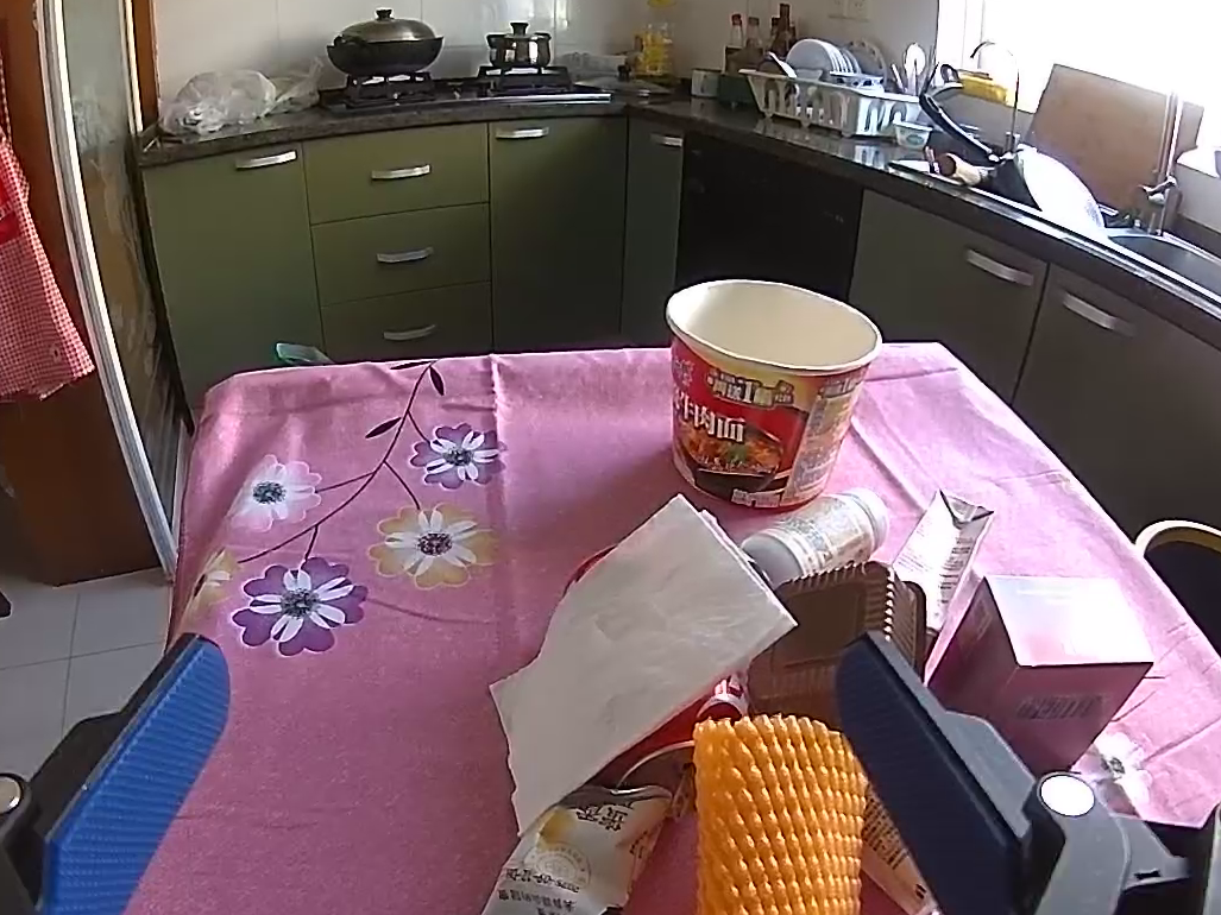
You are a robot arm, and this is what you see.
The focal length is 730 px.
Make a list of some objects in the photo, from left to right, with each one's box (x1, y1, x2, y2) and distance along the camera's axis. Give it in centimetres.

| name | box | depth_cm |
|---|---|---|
| black wok | [328, 10, 442, 78] | 173.1 |
| white paper napkin | [491, 496, 794, 833] | 27.6 |
| red can | [566, 548, 748, 791] | 23.9 |
| instant noodle cup | [666, 280, 881, 510] | 38.1 |
| white plastic bottle | [741, 490, 889, 587] | 35.3 |
| white dish rack | [743, 70, 926, 139] | 139.8 |
| brown plastic tray | [747, 562, 927, 726] | 24.8 |
| pink box | [929, 576, 1153, 775] | 22.4 |

